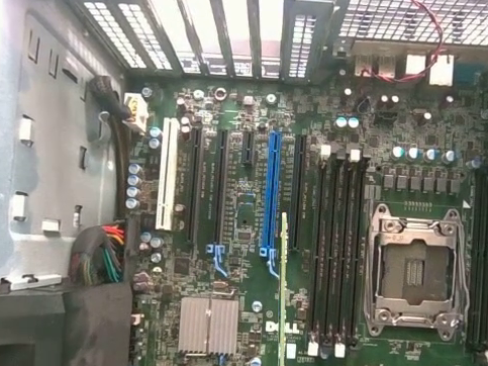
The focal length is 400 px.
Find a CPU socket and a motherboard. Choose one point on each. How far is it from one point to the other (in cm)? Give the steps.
CPU socket: pixel (410, 287), depth ≈ 31.0 cm
Motherboard: pixel (399, 184), depth ≈ 31.1 cm
Gap in the image plane ≈ 8.1 cm
Depth gap = 31.1 − 31.0 = 0.1 cm
Distance = √(gap in the image plane² + depth gap²) = √(8.1² + 0.1²) = 8.1 cm
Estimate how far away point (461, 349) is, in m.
0.311
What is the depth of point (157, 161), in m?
0.316
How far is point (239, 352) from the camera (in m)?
0.314
